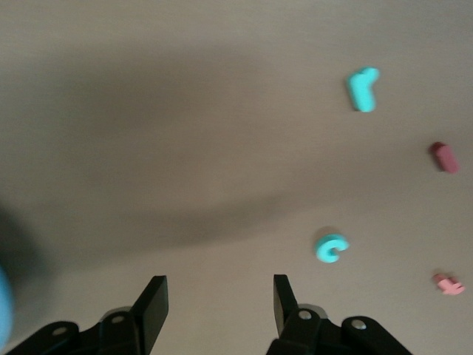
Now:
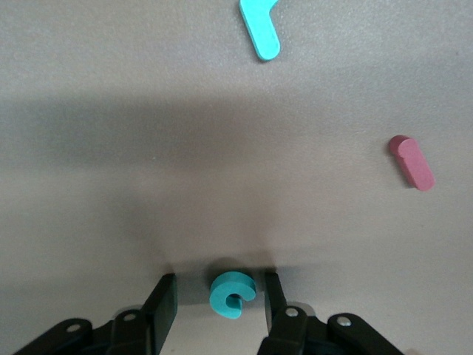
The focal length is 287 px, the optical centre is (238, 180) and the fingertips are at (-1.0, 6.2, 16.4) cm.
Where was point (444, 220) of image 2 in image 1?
[461, 188]
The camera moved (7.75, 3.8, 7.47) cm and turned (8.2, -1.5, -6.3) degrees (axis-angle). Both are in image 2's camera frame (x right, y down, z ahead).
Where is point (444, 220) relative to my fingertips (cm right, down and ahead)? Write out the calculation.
Match in image 1: (461, 188)
Lens distortion: small
Without the rotation = (461, 188) rotated by (-8.2, 1.5, 6.3) degrees = (474, 256)
Parallax in y = 256 − 220 = 36 px
Pixels from centre = 256 − 180 = 76 px
Depth = (focal length × move down − pixels from centre × move ahead) ÷ parallax = (287 × 3.8 − 76 × 7.47) ÷ 36 = (1090.6 − 567.72) ÷ 36 = 522.88 ÷ 36 = 14.5 cm
Right of the camera = (x − centre x) × depth ÷ focal length = (444 − 238) × 14.5 ÷ 287 = 10.4 cm
Down from the camera = (y − centre y) × depth ÷ focal length = (220 − 180) × 14.5 ÷ 287 = 2.0 cm
From the fingertips = (right, down, depth) − fingertips = (10.4, 2.0, 14.5) − (-1.0, 6.2, 16.4) = (11.4, -4.2, -1.9) cm
Between the fingers? no
